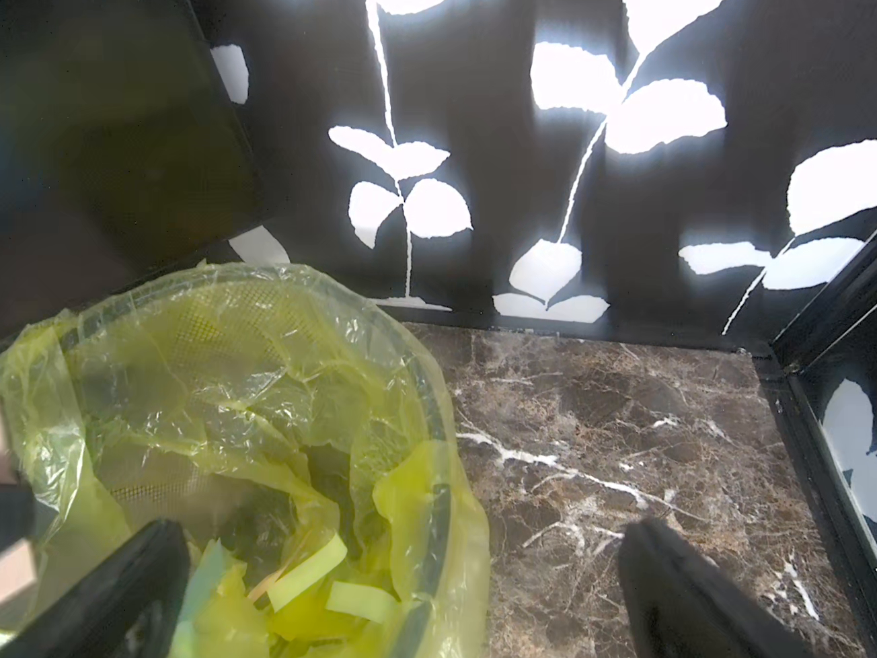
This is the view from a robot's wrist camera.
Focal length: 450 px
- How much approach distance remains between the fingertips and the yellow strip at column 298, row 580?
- 0.161 m.
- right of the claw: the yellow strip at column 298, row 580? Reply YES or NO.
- NO.
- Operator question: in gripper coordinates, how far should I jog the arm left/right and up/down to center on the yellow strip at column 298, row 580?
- 0.081 m to the left / 0.272 m down.
